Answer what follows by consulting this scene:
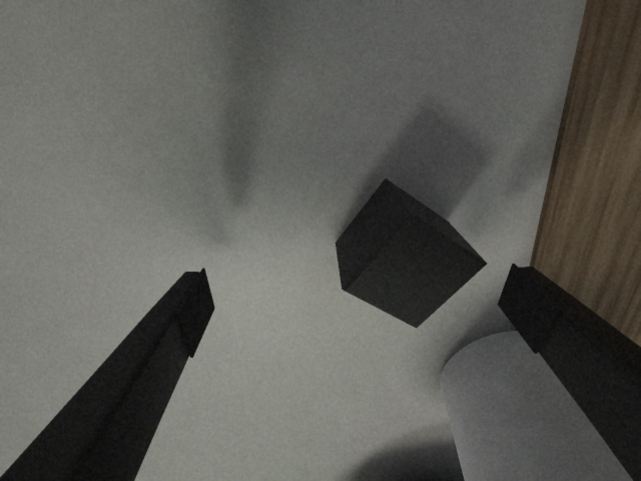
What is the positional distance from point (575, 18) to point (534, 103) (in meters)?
0.022

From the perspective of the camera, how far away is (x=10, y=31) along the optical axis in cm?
8.1

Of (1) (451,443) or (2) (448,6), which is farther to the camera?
(1) (451,443)

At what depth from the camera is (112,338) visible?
13.8cm

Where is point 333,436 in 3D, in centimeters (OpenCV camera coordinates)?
(0.8, 12.1, 18.3)

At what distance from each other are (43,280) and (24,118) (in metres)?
0.065

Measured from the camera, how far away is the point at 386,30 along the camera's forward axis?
0.274ft

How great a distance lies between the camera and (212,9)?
8.0cm

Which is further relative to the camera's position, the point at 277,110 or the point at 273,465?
the point at 273,465

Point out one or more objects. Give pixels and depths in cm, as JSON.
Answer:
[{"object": "cup", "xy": [519, 418], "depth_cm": 10.6}, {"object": "cube", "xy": [404, 257], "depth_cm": 8.4}]

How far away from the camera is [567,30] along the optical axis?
0.278 feet

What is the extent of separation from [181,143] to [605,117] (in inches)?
5.33

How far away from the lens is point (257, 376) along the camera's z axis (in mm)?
154

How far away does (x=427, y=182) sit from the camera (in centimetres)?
10.6

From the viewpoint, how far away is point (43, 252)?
0.378 feet

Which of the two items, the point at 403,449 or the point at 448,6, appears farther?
the point at 403,449

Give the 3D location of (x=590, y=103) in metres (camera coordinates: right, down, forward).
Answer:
(0.083, -0.042, 0.092)

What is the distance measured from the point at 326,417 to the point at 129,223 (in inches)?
5.75
